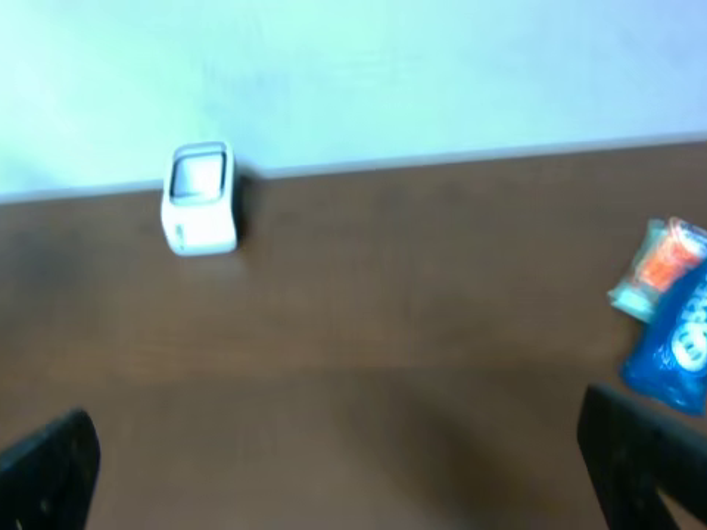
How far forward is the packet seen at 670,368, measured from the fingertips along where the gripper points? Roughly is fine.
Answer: about 236 mm
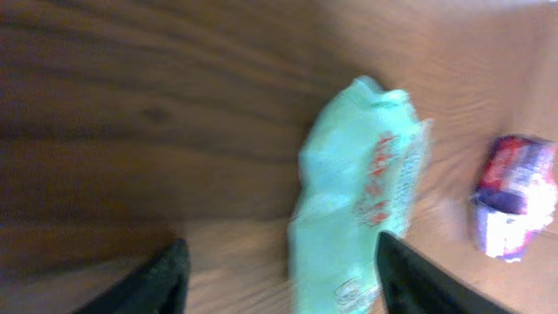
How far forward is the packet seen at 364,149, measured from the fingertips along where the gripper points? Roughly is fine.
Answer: about 41 mm
